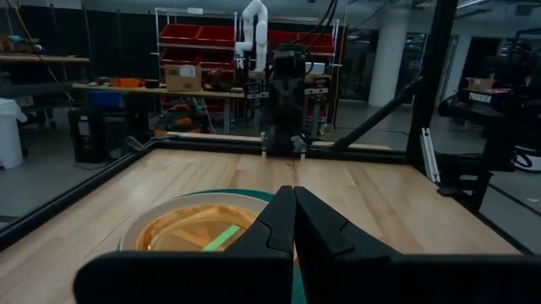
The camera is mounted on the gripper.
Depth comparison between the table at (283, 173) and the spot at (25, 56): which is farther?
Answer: the spot at (25, 56)
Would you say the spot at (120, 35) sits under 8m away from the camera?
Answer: yep
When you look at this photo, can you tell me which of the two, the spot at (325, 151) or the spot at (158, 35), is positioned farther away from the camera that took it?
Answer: the spot at (158, 35)
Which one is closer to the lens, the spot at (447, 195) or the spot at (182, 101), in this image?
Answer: the spot at (447, 195)
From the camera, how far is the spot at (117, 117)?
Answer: 2.65m
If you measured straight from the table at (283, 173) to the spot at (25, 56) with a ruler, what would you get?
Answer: 3.81m
